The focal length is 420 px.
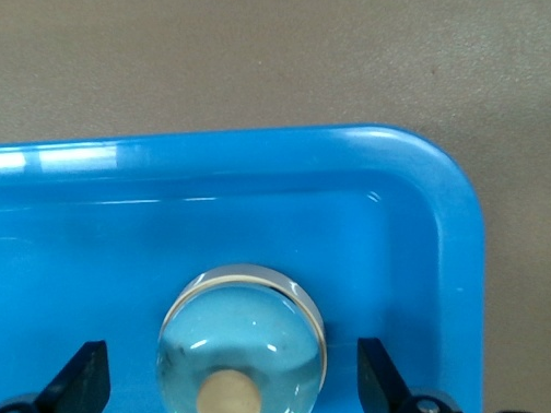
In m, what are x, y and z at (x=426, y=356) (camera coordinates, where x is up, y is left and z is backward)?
(-0.050, -0.051, -0.145)

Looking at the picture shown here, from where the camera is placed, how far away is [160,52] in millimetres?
160

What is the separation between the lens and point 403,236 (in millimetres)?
150

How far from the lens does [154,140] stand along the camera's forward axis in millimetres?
131

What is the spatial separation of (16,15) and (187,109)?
3.07 inches

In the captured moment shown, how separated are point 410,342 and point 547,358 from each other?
61mm

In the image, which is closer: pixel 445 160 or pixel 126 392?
pixel 445 160

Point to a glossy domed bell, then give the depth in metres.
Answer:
(242, 358), 0.133 metres

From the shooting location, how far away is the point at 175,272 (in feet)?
0.561

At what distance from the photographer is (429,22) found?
0.153 m

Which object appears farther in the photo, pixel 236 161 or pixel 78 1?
pixel 78 1

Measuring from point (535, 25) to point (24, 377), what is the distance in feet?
0.812

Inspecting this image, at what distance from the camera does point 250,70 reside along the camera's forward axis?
159mm

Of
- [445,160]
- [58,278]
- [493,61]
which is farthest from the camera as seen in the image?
[58,278]

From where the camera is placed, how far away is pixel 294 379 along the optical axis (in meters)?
0.138

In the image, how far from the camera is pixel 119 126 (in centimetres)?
16.5

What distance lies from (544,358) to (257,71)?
0.158 metres

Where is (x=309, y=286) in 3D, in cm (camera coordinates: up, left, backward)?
(-3.1, -1.3, -16.8)
